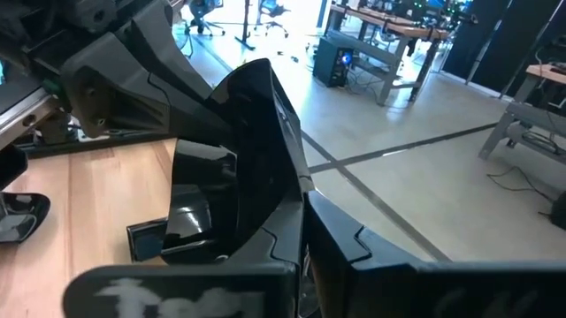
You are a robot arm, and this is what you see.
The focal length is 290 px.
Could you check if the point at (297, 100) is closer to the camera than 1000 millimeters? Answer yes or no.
no
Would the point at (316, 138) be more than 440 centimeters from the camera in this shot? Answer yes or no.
no
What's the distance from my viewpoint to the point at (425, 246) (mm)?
1619 millimeters
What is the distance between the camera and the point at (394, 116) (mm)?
3090 millimeters
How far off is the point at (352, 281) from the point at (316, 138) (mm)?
2413 millimeters
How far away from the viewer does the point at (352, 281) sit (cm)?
6.2 centimeters
